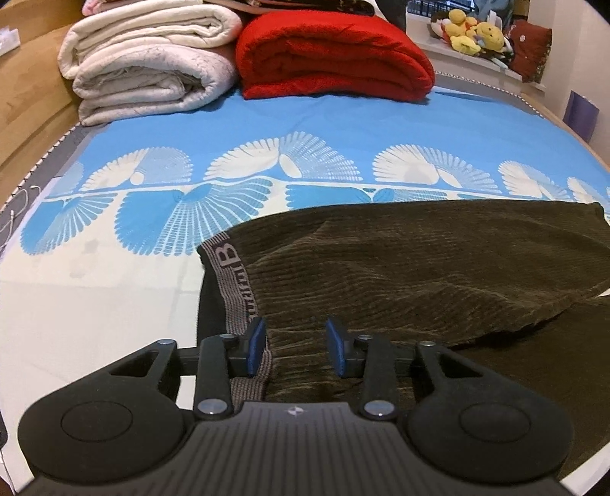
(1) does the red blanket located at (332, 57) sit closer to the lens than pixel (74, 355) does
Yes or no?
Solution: No.
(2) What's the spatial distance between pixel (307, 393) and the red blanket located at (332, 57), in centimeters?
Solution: 75.0 centimeters.
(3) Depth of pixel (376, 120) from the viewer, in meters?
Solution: 0.623 meters.
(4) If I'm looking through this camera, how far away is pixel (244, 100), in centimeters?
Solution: 69.8 centimeters.
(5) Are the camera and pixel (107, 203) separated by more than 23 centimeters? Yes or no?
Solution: Yes.
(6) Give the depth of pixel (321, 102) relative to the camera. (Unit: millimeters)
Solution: 684 millimeters.
